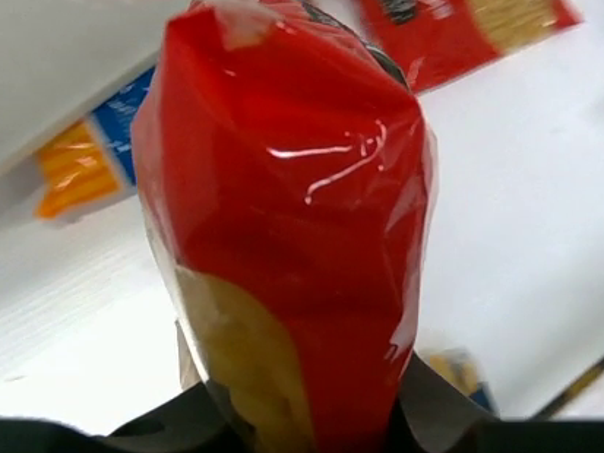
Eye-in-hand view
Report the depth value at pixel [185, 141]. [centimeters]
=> 7.4
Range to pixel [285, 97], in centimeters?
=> 7.3
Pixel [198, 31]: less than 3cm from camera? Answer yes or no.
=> no
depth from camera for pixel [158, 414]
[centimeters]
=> 8.4
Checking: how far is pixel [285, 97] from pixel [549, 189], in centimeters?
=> 50.6
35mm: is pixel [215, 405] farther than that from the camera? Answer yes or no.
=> yes
